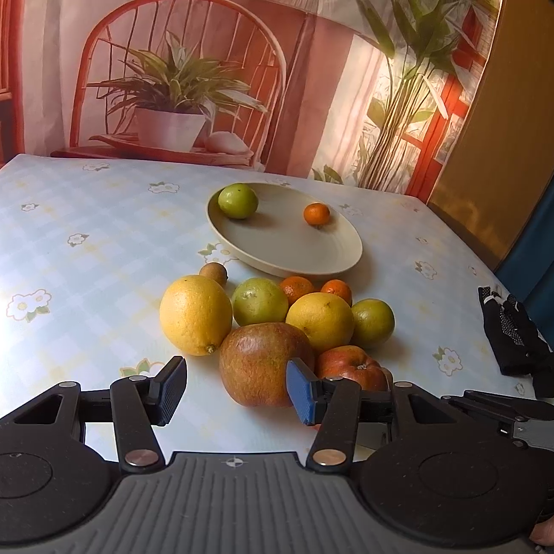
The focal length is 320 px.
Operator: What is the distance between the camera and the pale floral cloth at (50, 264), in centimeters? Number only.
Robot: 28.5
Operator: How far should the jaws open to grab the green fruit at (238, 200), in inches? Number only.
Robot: 1.9
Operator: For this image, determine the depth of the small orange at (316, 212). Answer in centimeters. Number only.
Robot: 40.5
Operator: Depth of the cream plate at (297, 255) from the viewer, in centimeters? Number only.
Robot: 36.6
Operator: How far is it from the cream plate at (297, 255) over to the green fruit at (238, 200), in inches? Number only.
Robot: 3.8
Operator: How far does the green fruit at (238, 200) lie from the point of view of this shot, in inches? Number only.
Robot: 14.5
